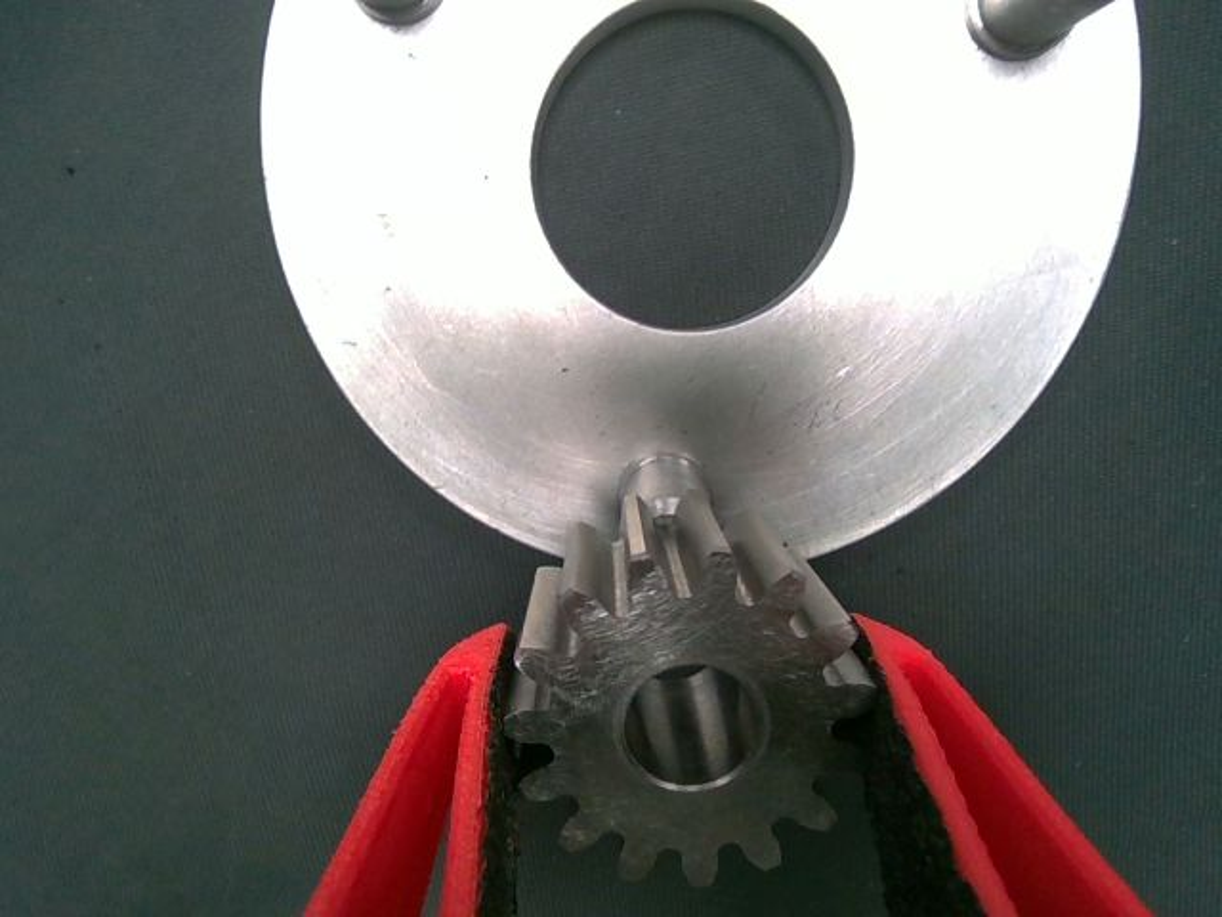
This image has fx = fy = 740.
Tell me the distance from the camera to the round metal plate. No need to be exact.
11 centimetres.

